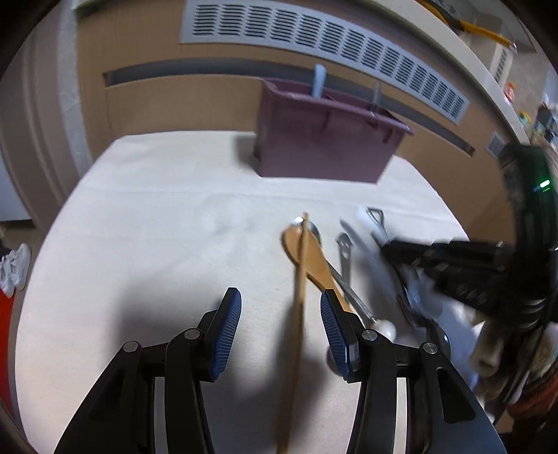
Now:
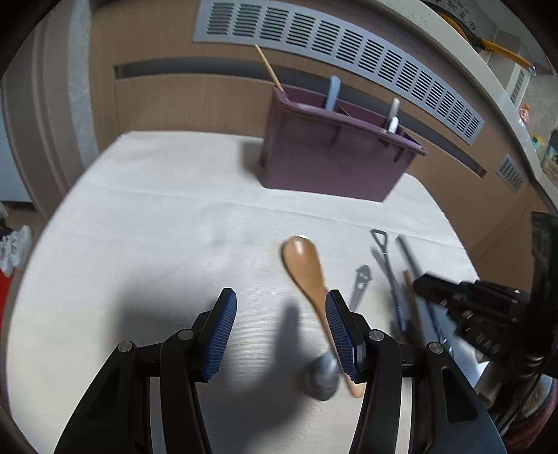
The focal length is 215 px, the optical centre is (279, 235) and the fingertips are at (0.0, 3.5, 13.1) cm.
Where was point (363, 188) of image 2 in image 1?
[356, 170]
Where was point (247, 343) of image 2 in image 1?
[253, 332]
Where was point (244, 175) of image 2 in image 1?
[240, 167]
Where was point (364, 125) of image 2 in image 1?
[352, 109]
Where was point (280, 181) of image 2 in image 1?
[275, 169]
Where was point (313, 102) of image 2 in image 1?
[301, 90]
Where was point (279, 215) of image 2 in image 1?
[278, 201]
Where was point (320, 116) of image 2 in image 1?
[310, 103]
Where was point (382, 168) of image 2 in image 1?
[372, 149]
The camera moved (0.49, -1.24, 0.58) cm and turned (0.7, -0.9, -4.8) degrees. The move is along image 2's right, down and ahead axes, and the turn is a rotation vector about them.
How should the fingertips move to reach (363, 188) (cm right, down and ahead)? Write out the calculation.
In image 1: (356, 170)
Lens distortion: small
Without the rotation = (356, 170) rotated by (-0.7, 0.9, 4.8) degrees = (365, 179)
Parallax in y = 179 − 188 = -9 px, too small to triangulate
Depth by eye ≈ 25.6 cm
Right of the camera ≈ 10.7 cm
Down from the camera ≈ -6.1 cm
Offset = (right, down, depth) − fingertips = (10.7, -6.1, 25.6) − (0.0, 3.5, 13.1) = (10.7, -9.6, 12.5) cm
If I closed now, would that point be between the fingertips? no
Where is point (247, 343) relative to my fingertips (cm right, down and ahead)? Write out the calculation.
In image 1: (253, 332)
Lens distortion: too large to triangulate
Depth by eye ≈ 13.2 cm
Right of the camera ≈ -2.2 cm
Down from the camera ≈ 7.3 cm
Offset = (right, down, depth) − fingertips = (-2.2, 7.3, 13.2) − (0.0, 3.5, 13.1) = (-2.2, 3.8, 0.1) cm
If I closed now, would that point be between the fingertips? no
